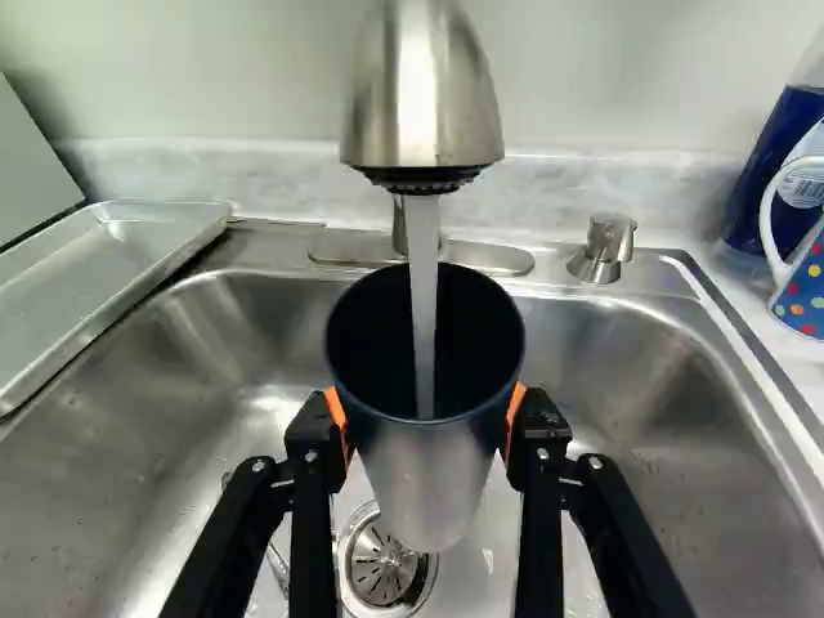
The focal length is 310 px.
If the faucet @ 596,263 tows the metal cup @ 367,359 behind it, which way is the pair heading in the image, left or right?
Right

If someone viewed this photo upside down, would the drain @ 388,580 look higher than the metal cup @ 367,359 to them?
Yes

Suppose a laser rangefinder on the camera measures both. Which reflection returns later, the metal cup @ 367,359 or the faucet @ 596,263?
The faucet

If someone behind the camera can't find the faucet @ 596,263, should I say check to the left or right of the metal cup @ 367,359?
Right

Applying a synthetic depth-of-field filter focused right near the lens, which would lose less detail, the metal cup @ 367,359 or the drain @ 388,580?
The metal cup

